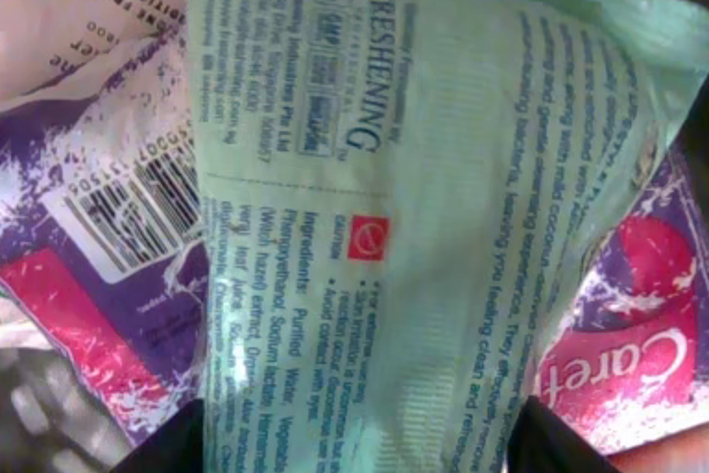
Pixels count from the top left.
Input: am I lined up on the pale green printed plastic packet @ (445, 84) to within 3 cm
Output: no
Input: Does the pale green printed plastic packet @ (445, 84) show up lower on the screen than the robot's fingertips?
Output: no
